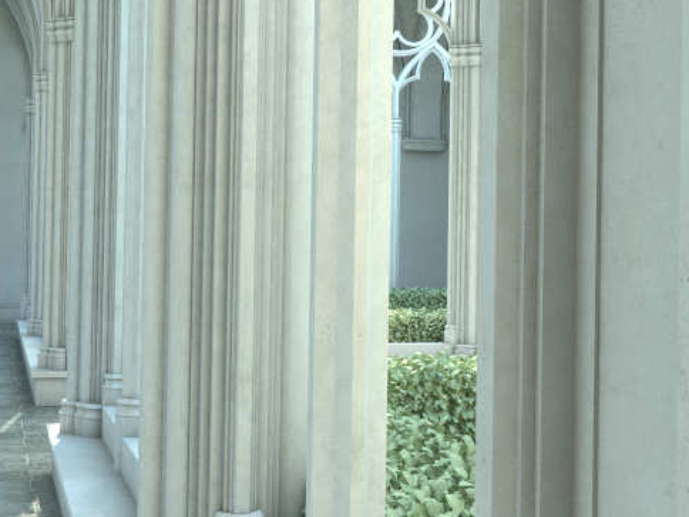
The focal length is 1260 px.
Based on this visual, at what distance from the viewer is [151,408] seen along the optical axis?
4604mm

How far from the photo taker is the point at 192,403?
4521 mm

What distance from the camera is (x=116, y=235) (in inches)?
348

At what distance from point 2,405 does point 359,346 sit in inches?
428

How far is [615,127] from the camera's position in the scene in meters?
1.21

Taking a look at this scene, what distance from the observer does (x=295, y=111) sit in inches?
182

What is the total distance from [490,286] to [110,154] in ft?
25.7

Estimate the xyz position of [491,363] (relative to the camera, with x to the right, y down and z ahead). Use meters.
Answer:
(0.15, 0.11, 1.29)

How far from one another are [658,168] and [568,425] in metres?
0.30

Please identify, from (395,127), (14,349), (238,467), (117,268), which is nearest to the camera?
(238,467)

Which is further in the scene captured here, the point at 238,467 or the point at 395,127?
the point at 395,127

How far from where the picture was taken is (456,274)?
14.7m

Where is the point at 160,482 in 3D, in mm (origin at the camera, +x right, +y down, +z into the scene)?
(-666, 808, 4613)

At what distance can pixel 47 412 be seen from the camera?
12.7m

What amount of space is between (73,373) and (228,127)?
5.02 meters

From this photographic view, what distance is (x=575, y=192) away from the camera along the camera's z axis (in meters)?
1.28

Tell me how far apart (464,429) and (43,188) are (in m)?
10.6

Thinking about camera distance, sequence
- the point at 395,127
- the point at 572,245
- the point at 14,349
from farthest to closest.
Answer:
the point at 395,127 → the point at 14,349 → the point at 572,245

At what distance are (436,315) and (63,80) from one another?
5121 mm

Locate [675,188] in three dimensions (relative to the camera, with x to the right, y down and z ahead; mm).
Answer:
(290, -61, 1100)

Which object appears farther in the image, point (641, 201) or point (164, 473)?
point (164, 473)

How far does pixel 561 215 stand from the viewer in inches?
50.1

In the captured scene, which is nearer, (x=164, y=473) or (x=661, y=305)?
(x=661, y=305)
